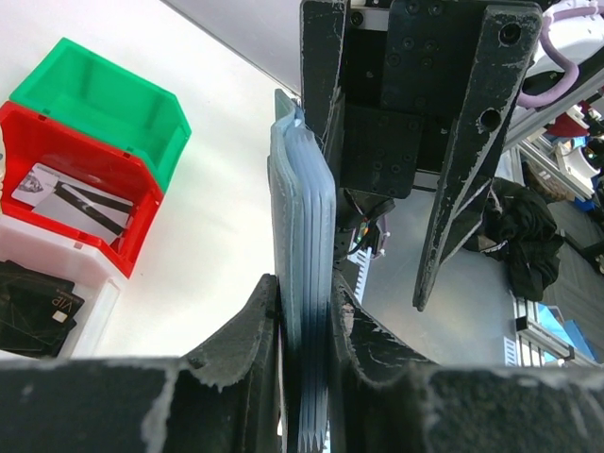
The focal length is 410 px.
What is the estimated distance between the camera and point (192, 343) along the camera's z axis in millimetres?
480

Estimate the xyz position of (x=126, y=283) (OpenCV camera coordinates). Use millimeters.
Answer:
(-200, 65, 469)

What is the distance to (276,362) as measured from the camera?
0.10m

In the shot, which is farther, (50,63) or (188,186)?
(188,186)

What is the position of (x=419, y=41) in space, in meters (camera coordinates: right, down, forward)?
(0.052, -0.081, 0.178)

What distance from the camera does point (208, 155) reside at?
24.41 inches

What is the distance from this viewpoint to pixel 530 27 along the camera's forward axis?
14.9 centimetres

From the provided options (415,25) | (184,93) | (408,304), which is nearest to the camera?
(415,25)

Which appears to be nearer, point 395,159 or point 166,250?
point 395,159

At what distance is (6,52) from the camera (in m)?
0.53

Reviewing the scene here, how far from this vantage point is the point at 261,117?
72.2cm

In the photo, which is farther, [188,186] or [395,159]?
[188,186]

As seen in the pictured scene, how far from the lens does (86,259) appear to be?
0.40 m

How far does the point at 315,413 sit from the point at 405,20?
6.27 inches

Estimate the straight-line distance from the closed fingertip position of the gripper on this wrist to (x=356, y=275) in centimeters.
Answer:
52.4

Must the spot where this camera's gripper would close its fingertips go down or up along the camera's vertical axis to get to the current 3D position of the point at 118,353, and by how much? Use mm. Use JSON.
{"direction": "down", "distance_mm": 116}

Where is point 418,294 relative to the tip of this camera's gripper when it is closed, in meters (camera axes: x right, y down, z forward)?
(0.046, 0.009, 0.014)

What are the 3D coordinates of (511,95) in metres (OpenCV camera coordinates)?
(0.083, -0.052, 0.159)

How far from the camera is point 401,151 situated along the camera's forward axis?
0.21 meters

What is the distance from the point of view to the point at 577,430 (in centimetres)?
3.0

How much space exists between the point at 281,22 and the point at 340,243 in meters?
0.44

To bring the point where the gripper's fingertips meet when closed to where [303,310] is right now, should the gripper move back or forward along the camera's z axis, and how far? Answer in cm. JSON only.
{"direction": "back", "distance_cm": 4.0}

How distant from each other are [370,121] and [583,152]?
4.730ft

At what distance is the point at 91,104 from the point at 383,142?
1.586 feet

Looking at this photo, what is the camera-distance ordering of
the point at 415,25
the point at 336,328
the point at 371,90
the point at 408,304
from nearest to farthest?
the point at 336,328
the point at 415,25
the point at 371,90
the point at 408,304

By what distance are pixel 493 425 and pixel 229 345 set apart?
62 mm

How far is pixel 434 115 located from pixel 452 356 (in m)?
0.60
